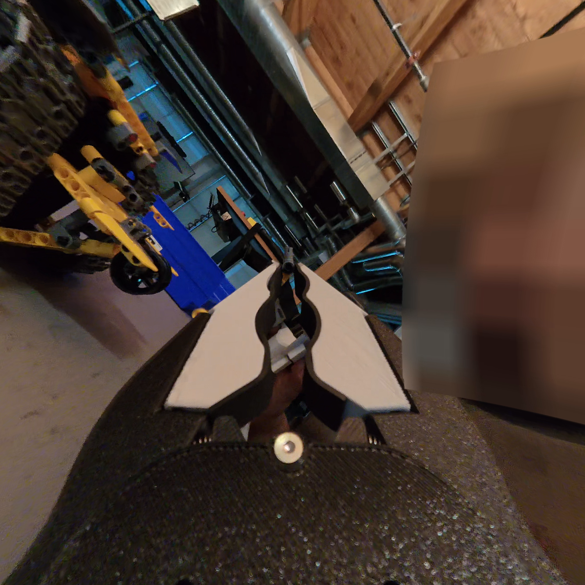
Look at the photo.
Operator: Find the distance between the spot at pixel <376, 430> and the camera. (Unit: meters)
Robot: 0.060
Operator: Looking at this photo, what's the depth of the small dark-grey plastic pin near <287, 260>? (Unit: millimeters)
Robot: 138
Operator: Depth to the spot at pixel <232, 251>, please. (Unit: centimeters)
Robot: 174.1
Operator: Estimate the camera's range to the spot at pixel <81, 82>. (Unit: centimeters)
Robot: 12.7
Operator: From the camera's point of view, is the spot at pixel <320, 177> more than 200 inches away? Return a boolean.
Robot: false
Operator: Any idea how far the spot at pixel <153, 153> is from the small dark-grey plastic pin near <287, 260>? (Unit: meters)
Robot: 0.151
